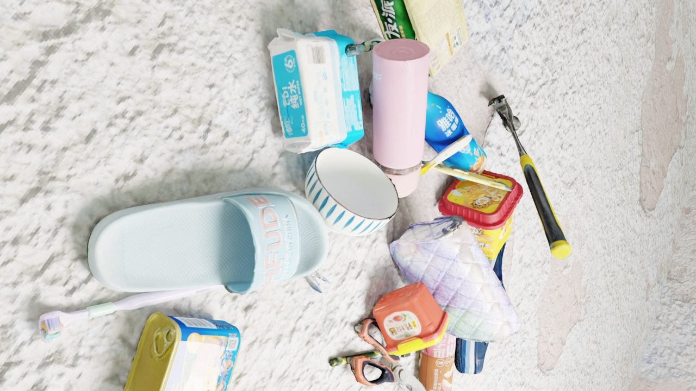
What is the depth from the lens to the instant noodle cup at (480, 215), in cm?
84.7
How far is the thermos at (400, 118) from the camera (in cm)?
62.9
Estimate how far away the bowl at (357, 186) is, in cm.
60.7
